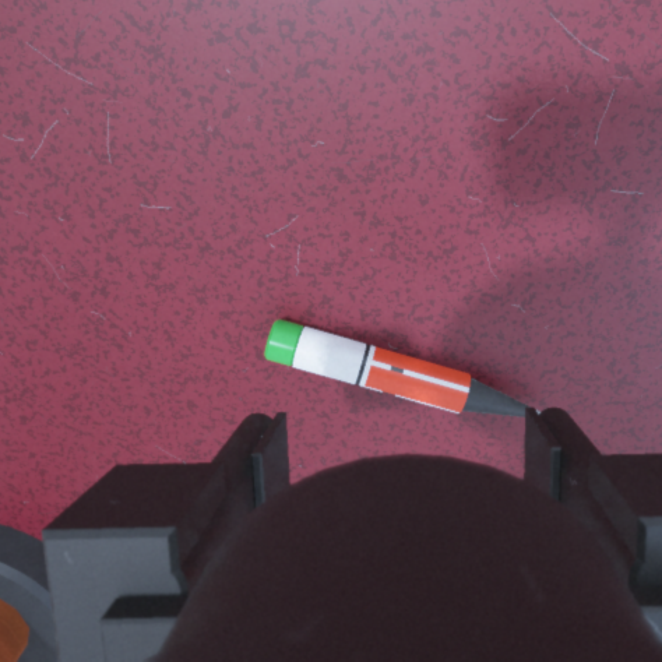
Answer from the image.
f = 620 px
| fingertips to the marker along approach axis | 5.4 cm |
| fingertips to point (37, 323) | 15.6 cm |
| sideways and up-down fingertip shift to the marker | left by 0.7 cm and up by 0.6 cm |
